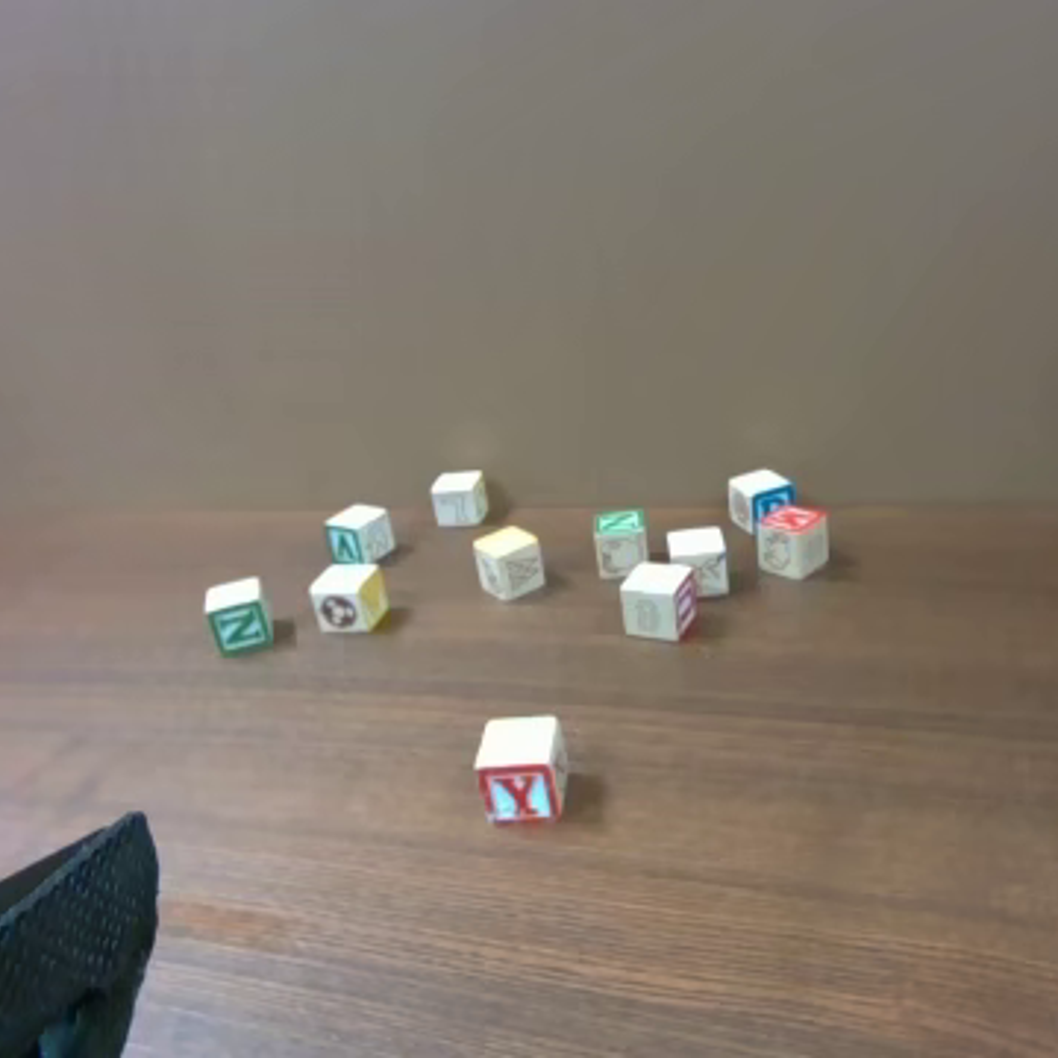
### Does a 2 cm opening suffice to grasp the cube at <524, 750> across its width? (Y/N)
N

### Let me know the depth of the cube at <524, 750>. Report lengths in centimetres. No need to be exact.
38 cm

